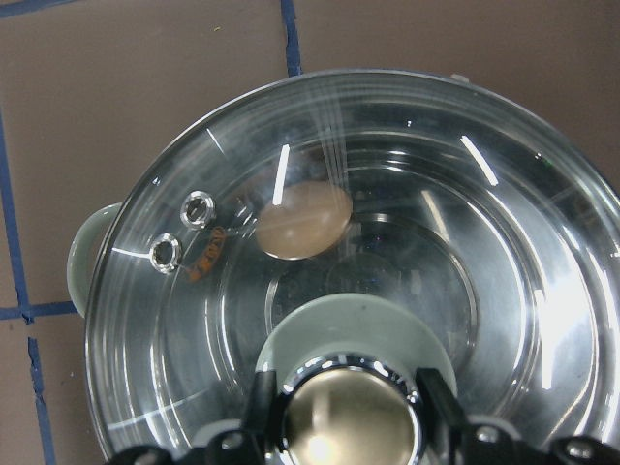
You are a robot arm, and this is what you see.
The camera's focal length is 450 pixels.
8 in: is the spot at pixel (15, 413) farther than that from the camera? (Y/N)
Y.
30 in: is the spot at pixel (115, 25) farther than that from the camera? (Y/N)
N.
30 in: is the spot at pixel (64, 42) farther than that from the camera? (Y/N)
N.
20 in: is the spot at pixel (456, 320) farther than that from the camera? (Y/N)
N.
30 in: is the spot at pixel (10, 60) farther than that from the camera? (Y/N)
N.
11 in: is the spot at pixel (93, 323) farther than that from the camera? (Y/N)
N.
